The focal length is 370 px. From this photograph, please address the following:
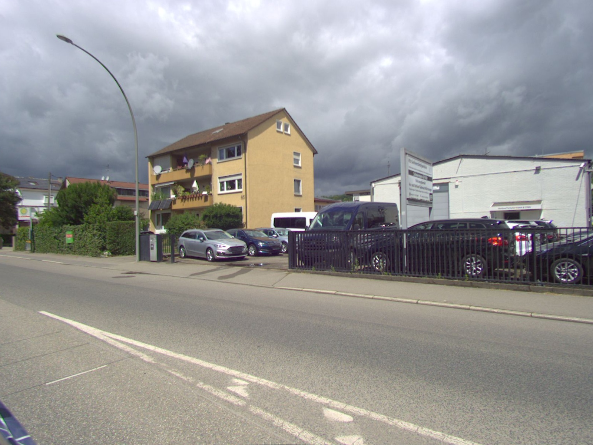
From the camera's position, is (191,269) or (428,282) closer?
(428,282)

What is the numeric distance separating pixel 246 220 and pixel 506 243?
75.3 feet

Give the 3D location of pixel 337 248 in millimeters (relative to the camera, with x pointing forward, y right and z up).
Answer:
(11707, 1300, -789)

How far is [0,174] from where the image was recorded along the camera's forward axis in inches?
1603

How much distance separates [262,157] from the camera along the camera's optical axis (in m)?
31.9

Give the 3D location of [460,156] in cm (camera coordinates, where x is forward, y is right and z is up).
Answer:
(2890, 1262, 498)

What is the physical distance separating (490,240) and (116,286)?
1041cm

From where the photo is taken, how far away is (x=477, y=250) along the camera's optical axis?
9155 millimetres

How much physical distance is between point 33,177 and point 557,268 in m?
92.0

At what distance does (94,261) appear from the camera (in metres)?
19.6

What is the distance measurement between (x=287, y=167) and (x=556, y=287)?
2806cm

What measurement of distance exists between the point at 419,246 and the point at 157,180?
3333 centimetres

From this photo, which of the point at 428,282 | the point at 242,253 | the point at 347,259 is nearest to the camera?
the point at 428,282

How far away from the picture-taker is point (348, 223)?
13437 millimetres

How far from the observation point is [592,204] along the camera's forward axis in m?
24.2

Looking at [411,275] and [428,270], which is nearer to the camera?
[428,270]

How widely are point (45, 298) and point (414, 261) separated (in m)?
9.14

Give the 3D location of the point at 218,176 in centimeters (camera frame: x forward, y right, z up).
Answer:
(3280, -703, 397)

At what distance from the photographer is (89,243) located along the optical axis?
71.8 ft

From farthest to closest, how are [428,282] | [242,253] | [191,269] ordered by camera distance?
[242,253] > [191,269] > [428,282]

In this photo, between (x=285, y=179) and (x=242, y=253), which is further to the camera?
(x=285, y=179)

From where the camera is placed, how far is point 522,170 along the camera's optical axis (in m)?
26.5

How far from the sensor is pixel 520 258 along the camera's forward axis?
28.8 feet
